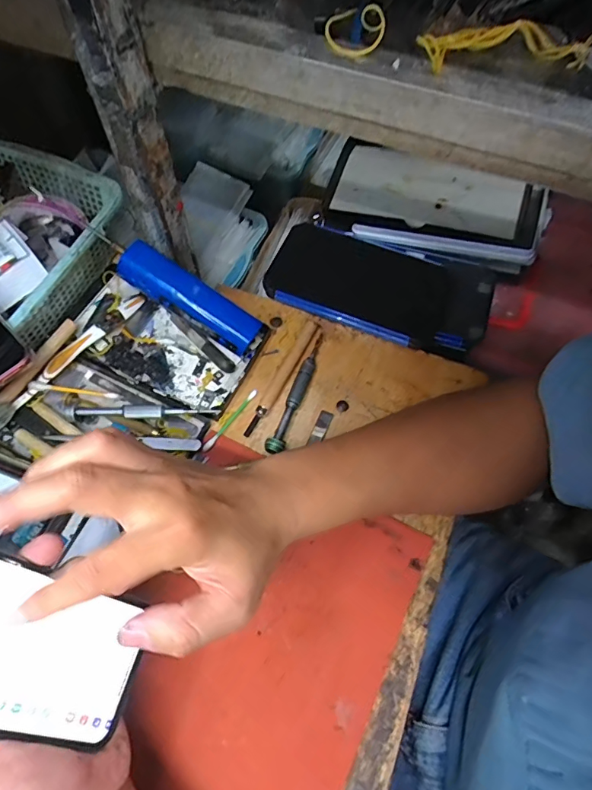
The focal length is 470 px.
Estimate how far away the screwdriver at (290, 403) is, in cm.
42.4
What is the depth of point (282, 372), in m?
0.428
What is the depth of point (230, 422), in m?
0.413
